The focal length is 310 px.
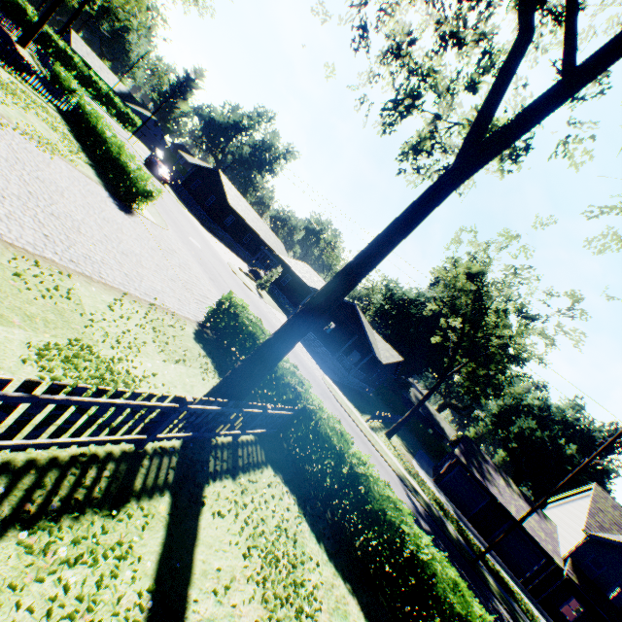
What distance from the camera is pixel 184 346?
1001 centimetres

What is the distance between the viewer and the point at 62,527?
3729 mm

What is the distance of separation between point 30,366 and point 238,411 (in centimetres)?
386

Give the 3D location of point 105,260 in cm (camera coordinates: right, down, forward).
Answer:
(-672, -164, 1016)

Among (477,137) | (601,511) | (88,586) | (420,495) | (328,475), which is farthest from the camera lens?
(601,511)

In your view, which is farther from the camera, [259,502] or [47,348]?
[259,502]

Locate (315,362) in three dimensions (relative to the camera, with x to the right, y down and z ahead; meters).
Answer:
(0.40, 4.72, 28.22)

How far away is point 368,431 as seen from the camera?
2333 centimetres

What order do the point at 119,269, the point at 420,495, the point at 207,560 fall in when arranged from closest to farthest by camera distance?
the point at 207,560, the point at 119,269, the point at 420,495

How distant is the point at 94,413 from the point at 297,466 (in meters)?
6.65

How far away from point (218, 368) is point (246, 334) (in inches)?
67.5

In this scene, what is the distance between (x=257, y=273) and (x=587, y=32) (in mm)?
34811

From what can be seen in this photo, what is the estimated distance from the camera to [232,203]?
43188 mm

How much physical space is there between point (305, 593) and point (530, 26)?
13.3 m

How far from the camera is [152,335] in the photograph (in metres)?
8.91

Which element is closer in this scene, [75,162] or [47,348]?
[47,348]

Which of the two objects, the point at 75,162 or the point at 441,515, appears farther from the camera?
the point at 441,515

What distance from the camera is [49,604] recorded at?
3.18 metres

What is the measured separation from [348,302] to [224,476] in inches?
1104

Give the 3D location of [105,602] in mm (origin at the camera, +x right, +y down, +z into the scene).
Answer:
(-2343, 3318, 3545)

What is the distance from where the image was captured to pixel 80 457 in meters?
4.60

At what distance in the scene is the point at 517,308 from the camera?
76.6 feet

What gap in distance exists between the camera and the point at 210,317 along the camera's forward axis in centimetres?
1262
